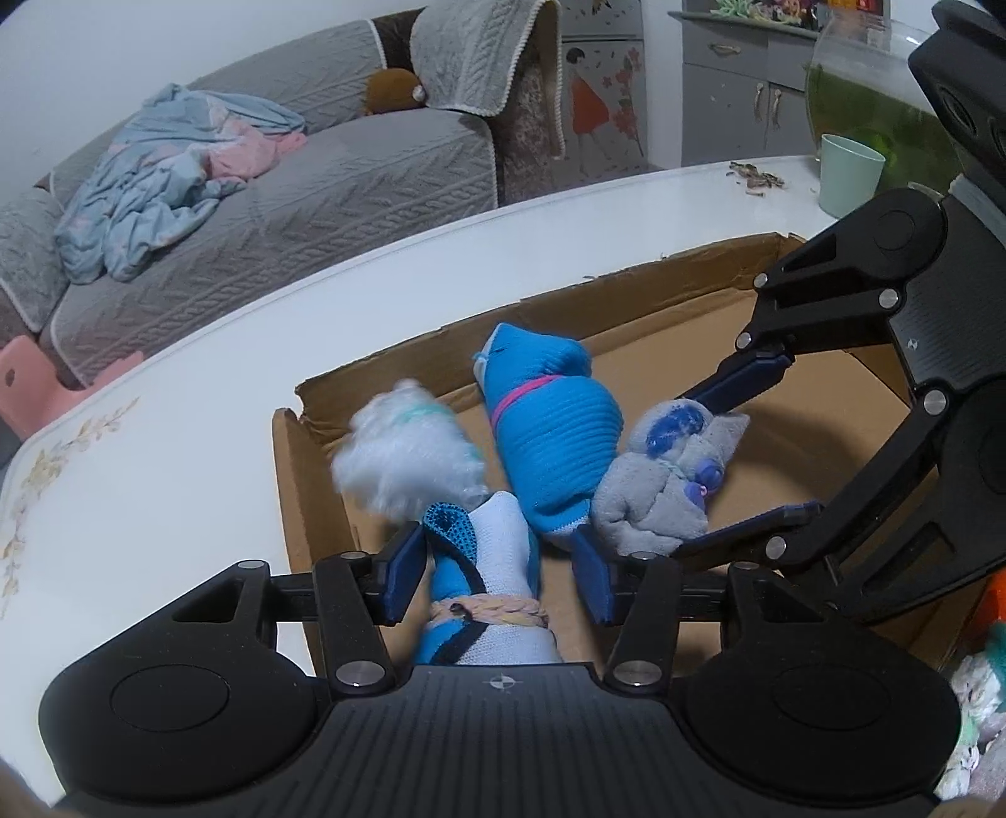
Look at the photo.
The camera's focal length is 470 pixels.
(1) What does the blue knit at (557, 435) measure across?
Solution: From the image, the width of the blue knit at (557, 435) is estimated at 1.9 inches.
(2) Guess how far the cardboard box is from the lens.
Solution: The z-distance from the camera to the cardboard box is 10.3 inches.
(3) Which is farther away in this picture, the blue knit at (557, 435) or the green cup?
Solution: Between the blue knit at (557, 435) and the green cup, the object deeper in the scene is the green cup.
